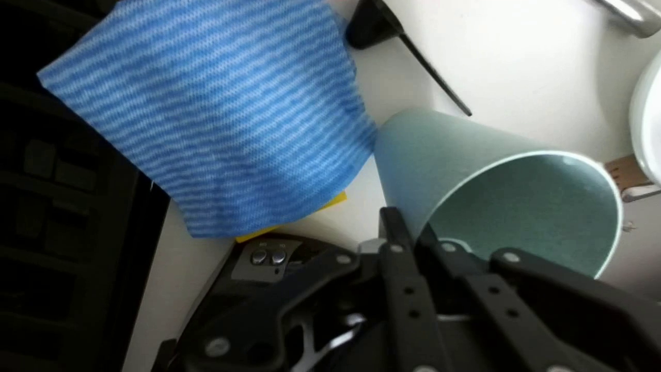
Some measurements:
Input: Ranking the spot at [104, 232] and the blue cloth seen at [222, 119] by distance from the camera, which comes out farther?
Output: The spot at [104, 232]
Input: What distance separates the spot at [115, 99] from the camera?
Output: 19.5 cm
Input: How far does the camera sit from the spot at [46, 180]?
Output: 23.5 cm
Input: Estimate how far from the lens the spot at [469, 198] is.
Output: 22.9 cm
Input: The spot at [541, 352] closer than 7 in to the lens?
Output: Yes
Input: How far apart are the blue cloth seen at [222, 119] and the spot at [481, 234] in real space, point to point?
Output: 15.6 cm
